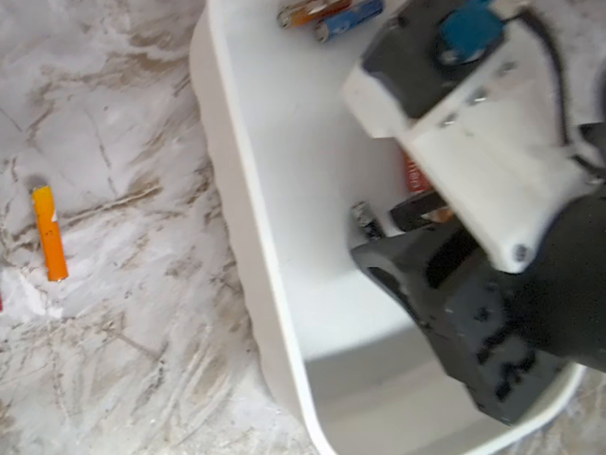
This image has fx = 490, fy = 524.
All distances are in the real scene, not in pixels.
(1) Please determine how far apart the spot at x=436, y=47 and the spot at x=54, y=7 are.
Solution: 0.172 m
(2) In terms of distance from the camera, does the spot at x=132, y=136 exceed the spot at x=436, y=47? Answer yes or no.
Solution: yes
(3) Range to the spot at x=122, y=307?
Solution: 0.237 m
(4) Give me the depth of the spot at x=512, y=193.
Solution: 0.199 m
